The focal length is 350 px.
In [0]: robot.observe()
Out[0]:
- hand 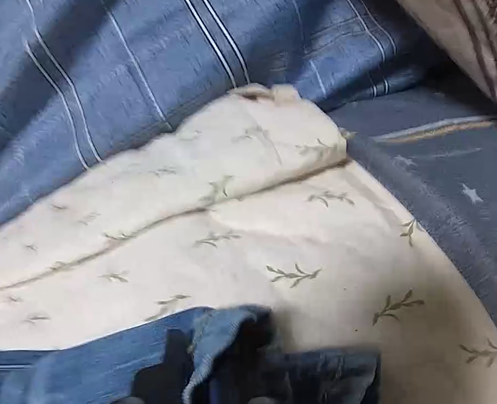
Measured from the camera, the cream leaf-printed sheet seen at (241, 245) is 19.2 cm away.
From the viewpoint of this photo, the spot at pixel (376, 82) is 31.1 cm away.
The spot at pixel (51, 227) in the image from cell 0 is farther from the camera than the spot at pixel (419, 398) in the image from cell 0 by 14.8 cm.
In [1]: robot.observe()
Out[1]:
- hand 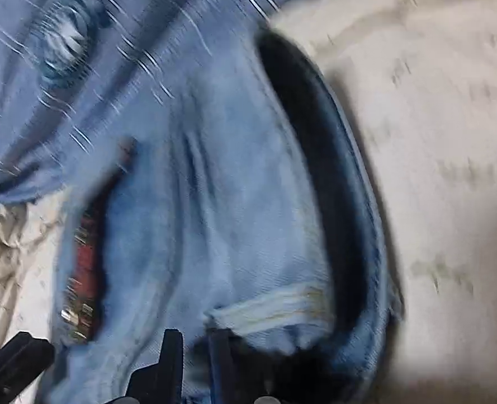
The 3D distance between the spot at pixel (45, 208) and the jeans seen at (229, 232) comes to 47.4 cm.
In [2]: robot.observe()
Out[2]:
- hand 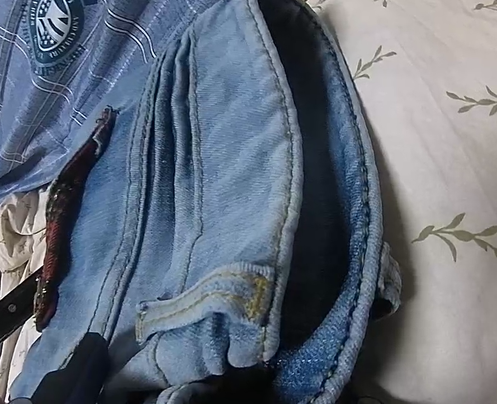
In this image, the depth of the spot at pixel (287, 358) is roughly 8.1 cm.
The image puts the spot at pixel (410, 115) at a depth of 10.5 cm.
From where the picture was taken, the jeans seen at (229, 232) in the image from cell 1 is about 14.2 cm away.
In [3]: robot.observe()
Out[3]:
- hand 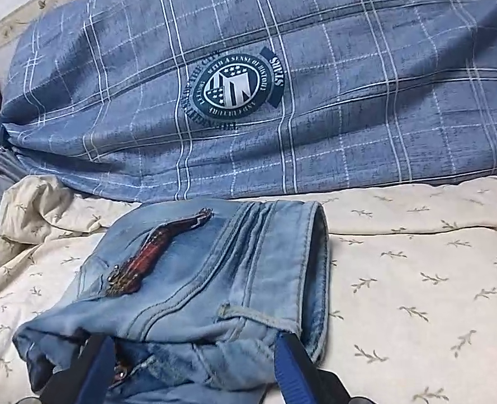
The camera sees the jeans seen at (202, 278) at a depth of 24.8 cm.
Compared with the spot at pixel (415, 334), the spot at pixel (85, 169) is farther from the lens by 32.8 cm.
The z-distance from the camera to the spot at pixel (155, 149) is 52.3 cm.
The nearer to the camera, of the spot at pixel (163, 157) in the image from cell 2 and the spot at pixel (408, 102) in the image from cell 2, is the spot at pixel (408, 102) in the image from cell 2.
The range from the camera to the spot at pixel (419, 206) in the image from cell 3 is 37.3 cm.
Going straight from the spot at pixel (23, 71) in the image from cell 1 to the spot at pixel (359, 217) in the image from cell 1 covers 53.3 cm.
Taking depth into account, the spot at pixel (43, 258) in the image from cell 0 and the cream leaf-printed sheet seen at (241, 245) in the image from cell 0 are 17.0 cm apart.
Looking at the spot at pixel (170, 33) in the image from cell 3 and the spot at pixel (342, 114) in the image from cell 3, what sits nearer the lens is the spot at pixel (342, 114) in the image from cell 3.
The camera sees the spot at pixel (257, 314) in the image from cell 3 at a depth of 20.9 cm.
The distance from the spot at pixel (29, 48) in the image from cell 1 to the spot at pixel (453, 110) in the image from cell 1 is 53.4 cm.
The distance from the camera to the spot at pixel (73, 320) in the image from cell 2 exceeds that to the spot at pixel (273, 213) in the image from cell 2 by 2.7 cm.
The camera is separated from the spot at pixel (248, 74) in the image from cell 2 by 11.9 cm.
